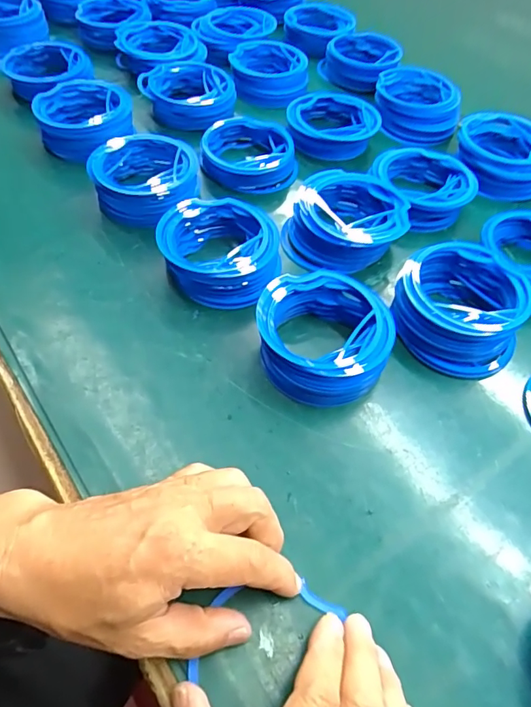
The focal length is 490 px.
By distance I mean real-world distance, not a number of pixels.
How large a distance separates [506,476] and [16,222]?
47.2 centimetres

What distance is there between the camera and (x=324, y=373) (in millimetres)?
345

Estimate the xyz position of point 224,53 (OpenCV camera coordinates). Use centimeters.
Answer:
(-5.4, -39.8, 64.8)

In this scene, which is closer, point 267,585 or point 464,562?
point 267,585

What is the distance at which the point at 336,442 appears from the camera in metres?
0.346

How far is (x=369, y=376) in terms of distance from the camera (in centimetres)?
35.1

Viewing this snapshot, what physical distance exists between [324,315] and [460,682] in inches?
10.20

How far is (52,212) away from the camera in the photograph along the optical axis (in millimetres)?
473

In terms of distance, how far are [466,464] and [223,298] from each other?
22.7cm

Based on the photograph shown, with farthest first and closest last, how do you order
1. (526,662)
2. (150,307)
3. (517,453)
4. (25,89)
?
(25,89) → (150,307) → (517,453) → (526,662)

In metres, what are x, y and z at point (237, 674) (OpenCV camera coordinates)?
(-0.015, 0.171, 0.261)

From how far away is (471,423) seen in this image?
36.1 centimetres

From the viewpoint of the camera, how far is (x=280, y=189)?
523 mm

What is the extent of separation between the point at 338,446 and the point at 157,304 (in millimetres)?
189

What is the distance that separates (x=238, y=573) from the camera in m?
0.247

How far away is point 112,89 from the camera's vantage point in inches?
20.72

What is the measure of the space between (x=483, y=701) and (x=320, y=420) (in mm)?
184

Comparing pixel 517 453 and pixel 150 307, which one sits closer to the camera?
pixel 517 453

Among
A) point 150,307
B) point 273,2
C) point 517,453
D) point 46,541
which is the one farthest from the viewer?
point 273,2

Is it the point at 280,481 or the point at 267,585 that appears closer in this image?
the point at 267,585

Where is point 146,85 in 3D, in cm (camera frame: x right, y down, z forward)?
(-14.2, -32.0, 58.4)

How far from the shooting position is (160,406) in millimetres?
354

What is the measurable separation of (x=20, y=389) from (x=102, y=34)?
0.530 metres
